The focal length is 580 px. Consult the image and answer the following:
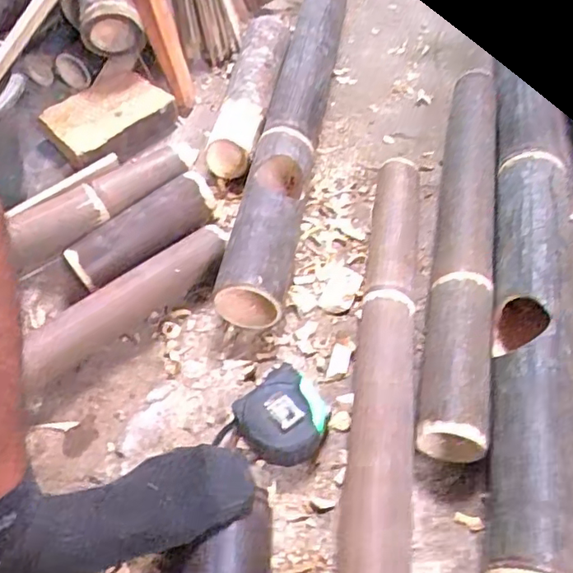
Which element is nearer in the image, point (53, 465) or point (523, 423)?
point (523, 423)

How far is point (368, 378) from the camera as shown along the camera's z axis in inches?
21.84

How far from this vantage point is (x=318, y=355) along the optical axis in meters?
0.614

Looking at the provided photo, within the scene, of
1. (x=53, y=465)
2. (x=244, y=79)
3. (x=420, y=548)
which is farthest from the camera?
(x=244, y=79)

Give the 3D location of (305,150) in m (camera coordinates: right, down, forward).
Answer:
(0.023, -0.171, 0.732)

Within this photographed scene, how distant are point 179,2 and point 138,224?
1.346 ft

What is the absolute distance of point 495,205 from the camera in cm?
67.9

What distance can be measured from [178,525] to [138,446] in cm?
13.5

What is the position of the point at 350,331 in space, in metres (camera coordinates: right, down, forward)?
(0.069, 0.048, 0.628)

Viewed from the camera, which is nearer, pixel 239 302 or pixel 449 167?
pixel 239 302

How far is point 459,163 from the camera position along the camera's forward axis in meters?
0.749

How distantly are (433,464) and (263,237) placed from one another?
11.13 inches

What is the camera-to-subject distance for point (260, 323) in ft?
2.081

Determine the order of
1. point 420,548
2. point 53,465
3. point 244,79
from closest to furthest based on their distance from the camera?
1. point 420,548
2. point 53,465
3. point 244,79

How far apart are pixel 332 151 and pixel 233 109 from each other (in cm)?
15.2

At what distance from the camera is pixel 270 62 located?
83.3 cm

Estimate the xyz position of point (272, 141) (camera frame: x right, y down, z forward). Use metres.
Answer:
(-0.017, -0.181, 0.727)

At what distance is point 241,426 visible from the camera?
0.531 m

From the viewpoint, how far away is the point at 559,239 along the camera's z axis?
591 mm

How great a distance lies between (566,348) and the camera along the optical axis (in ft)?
1.680

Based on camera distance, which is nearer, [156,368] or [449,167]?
[156,368]

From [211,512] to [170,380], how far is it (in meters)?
0.185

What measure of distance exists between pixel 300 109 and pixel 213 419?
42.2 centimetres
